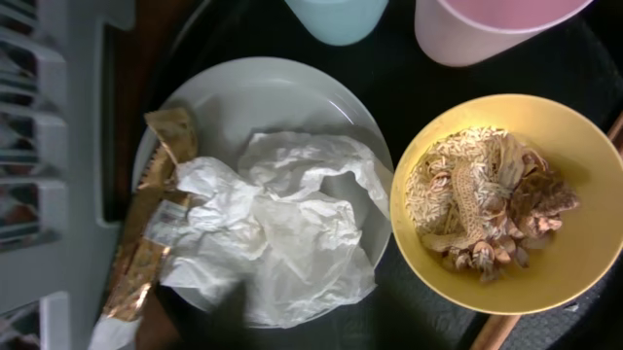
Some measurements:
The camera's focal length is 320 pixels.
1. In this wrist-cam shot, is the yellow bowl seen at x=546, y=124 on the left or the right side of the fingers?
right
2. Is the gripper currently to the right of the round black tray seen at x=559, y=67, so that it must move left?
no
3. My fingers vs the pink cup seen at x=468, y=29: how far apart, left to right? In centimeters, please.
7.2 centimeters right
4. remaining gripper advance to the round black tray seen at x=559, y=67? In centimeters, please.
about 14.1 centimeters
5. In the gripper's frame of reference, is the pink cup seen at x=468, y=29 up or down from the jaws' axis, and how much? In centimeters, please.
7.2 centimeters up
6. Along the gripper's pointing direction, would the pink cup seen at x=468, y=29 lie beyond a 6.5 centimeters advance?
yes
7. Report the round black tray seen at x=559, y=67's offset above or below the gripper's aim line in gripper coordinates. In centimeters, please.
5.0 centimeters up
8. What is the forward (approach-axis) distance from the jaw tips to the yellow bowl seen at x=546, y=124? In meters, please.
about 0.098 meters
